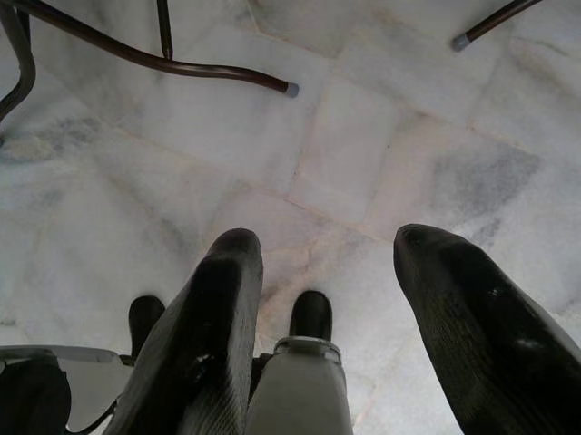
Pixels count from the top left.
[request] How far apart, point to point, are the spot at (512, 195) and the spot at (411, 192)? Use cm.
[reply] 17.2 centimetres
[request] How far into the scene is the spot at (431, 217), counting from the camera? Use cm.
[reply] 63.2 centimetres
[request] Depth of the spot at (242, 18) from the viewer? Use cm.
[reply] 70.7 centimetres
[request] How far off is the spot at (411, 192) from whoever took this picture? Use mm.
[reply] 639 millimetres
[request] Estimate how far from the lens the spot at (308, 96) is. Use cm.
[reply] 67.3 centimetres
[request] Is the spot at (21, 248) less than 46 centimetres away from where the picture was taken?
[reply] no
